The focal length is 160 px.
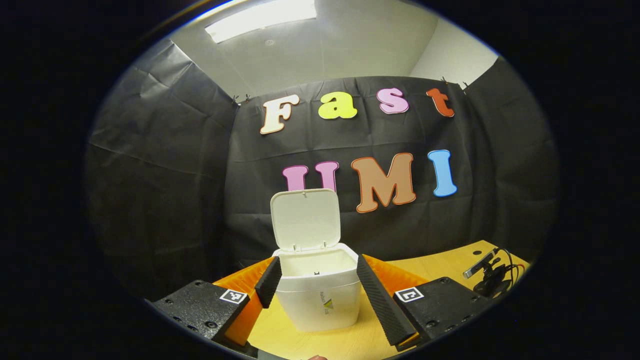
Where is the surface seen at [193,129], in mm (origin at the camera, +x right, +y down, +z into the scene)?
(-632, -292, 560)

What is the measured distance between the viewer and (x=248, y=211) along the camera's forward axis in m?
0.83

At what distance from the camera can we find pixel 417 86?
72.8 centimetres

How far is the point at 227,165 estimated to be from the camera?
0.89m

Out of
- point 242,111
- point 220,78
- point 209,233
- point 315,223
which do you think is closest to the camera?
point 315,223

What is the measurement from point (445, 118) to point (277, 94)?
44.73 inches

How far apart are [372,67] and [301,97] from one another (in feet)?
5.80

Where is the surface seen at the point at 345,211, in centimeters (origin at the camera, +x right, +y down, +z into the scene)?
(12.4, 17.0, 75.9)

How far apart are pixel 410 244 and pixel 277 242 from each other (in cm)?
67.4

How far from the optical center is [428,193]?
0.67m

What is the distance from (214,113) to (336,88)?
0.80 metres

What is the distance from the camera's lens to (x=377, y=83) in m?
0.81

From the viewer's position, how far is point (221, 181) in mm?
819

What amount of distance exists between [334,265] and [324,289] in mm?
170

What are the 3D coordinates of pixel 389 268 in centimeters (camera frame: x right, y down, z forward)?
(5.7, 8.2, 10.2)

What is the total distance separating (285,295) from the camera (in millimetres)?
235

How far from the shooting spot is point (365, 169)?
0.75m

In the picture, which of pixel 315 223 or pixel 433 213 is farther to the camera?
pixel 433 213

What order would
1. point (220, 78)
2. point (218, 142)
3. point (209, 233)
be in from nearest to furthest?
point (209, 233), point (218, 142), point (220, 78)

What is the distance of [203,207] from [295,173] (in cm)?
54.1

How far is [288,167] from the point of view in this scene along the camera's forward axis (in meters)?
0.84

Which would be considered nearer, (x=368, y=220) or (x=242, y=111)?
(x=368, y=220)

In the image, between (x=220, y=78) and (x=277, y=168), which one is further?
(x=220, y=78)
